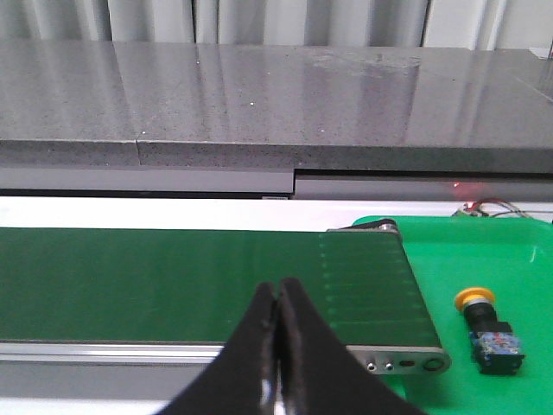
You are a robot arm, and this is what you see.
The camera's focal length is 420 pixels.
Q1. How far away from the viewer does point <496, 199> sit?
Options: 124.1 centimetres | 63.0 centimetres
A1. 63.0 centimetres

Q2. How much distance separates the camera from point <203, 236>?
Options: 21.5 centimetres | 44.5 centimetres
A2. 44.5 centimetres

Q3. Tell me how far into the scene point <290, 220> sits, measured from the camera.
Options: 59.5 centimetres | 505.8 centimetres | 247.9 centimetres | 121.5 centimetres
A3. 59.5 centimetres

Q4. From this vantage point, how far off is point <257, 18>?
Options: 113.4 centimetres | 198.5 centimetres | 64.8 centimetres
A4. 113.4 centimetres

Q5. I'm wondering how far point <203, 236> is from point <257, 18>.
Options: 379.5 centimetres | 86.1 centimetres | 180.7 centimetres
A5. 86.1 centimetres

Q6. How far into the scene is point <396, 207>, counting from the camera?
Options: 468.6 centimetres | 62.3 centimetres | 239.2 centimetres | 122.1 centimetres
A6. 62.3 centimetres

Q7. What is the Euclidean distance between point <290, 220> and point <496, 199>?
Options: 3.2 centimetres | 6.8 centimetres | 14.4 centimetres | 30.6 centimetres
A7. 30.6 centimetres

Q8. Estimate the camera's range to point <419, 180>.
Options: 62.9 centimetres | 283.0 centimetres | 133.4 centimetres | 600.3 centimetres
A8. 62.9 centimetres

